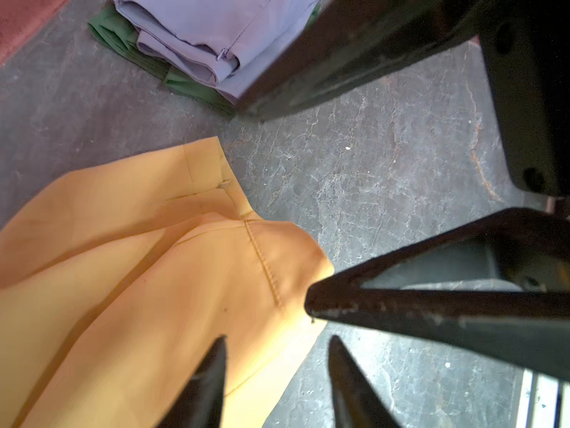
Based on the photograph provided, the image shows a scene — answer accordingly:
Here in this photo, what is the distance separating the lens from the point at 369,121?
0.34 m

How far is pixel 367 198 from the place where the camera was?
31.2 cm

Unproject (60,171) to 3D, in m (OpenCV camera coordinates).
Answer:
(-0.260, -0.047, 0.268)

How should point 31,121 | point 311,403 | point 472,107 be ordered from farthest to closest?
point 472,107 > point 31,121 > point 311,403

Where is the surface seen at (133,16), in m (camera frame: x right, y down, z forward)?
(-0.180, -0.218, 0.277)

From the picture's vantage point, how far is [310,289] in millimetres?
76

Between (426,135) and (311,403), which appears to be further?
(426,135)

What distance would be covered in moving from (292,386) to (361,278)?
0.23m

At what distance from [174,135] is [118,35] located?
0.14 metres

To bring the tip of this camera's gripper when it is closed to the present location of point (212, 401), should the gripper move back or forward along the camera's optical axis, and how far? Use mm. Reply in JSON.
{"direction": "back", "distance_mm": 21}

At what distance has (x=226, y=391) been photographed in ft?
0.44

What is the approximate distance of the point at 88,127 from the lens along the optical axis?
28.6 centimetres

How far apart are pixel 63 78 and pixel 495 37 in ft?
1.40

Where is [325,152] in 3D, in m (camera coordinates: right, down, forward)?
(0.053, -0.076, 0.321)

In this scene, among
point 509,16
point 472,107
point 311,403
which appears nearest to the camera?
point 509,16

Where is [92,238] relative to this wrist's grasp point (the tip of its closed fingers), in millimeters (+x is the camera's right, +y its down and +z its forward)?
(-189, -27, 137)

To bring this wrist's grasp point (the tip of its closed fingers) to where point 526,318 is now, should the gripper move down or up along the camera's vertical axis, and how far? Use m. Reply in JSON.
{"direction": "up", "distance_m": 0.032}

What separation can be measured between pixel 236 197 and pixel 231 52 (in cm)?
14.7

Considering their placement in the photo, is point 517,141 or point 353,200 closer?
point 517,141

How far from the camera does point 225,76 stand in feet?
0.88

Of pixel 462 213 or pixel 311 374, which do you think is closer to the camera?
pixel 311 374

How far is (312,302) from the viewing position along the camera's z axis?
2.75 inches

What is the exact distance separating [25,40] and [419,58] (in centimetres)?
48.0

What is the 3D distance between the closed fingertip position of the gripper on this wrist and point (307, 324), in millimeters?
57

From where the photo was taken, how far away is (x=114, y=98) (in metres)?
0.30

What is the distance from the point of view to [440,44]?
7.5 centimetres

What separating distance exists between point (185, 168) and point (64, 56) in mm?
230
